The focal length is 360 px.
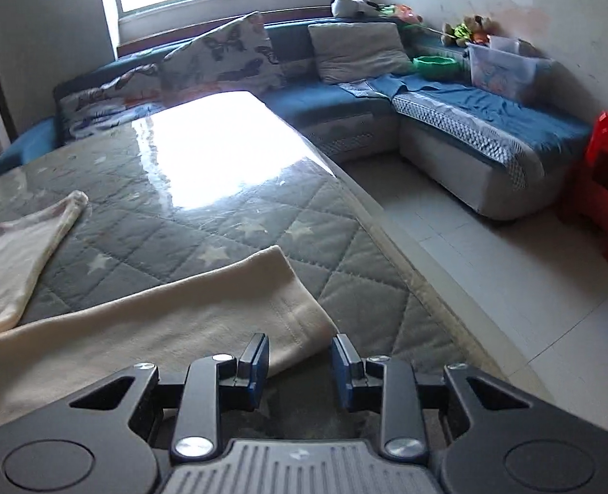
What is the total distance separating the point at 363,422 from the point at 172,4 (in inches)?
113.12

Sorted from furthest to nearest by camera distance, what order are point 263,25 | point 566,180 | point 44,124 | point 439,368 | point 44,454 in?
point 263,25, point 44,124, point 566,180, point 439,368, point 44,454

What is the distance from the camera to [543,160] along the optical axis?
3.421 ft

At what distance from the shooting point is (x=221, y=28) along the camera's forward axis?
5.503 feet

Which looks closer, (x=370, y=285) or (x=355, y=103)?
(x=370, y=285)

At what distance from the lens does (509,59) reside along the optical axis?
1.326 meters

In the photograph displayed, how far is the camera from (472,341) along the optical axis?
170 mm

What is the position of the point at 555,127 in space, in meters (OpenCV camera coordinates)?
(1.036, -0.501, 1.153)

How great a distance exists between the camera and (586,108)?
1.209 metres

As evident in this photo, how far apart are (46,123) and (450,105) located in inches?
79.38

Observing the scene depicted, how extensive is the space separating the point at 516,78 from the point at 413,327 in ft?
5.650

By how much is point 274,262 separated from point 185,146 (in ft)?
0.938

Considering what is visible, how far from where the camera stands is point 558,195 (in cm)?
122.9

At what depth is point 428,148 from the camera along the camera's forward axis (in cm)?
147.4

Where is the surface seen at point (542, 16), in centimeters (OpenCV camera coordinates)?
(119.5, -116.4, 121.3)

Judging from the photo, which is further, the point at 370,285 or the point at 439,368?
the point at 370,285

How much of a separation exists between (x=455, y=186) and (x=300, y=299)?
1.384 meters

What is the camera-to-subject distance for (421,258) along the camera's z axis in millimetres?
225

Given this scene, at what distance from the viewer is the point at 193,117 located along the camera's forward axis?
0.528m

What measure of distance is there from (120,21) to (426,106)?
7.321 feet

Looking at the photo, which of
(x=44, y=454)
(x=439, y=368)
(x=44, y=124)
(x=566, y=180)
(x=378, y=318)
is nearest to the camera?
(x=44, y=454)

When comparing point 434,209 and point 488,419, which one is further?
point 434,209

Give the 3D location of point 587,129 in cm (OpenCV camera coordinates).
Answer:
(125.1, -52.8, 115.0)
